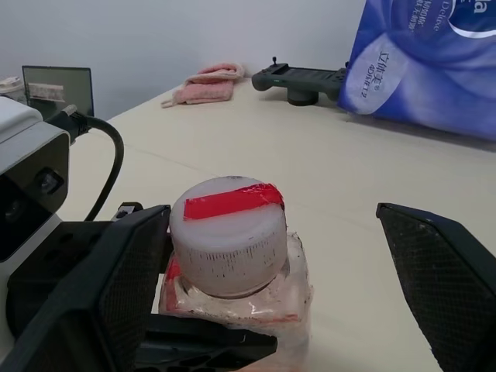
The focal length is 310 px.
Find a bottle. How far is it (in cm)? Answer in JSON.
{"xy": [236, 273], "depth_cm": 9.3}
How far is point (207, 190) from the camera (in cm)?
10.6
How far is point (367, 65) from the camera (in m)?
0.470
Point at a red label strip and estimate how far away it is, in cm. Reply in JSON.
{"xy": [252, 197], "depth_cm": 10.1}
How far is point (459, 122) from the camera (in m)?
0.410
